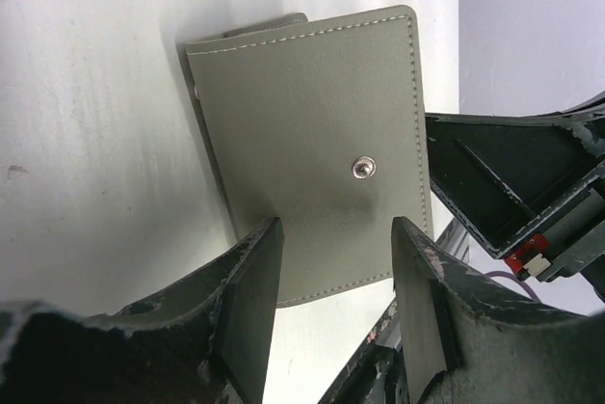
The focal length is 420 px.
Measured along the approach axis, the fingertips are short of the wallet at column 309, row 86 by 0.9 in.
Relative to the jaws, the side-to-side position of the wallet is 0.3 in to the left.
